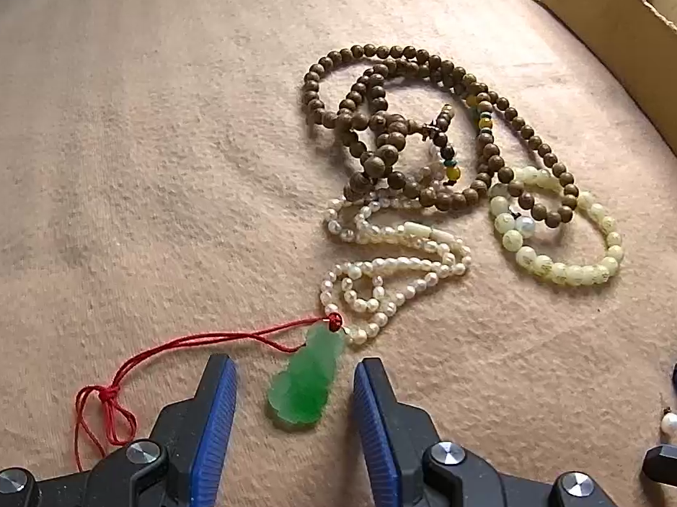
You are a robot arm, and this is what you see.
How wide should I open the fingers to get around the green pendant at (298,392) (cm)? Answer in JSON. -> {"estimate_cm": 1.4}
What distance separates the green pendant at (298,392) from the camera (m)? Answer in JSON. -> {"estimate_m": 0.124}
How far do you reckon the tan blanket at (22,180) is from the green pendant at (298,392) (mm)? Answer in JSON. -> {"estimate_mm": 136}
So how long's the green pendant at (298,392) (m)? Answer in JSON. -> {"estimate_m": 0.034}
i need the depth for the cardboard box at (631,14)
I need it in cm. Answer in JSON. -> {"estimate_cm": 17.5}
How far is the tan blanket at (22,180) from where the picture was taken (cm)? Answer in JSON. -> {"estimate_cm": 15.6}
